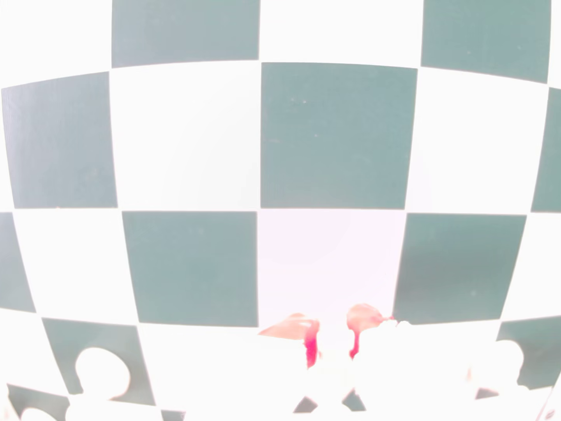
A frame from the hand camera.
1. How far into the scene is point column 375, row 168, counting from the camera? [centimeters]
Depth: 11.6 cm.
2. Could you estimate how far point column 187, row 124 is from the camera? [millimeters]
About 112 mm.
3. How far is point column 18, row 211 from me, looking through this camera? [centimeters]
It's roughly 12.1 cm from the lens.
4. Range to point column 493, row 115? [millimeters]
Close to 110 mm.
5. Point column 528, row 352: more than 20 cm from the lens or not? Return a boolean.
false
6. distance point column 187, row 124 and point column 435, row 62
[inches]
Roughly 2.4 in in a straight line.
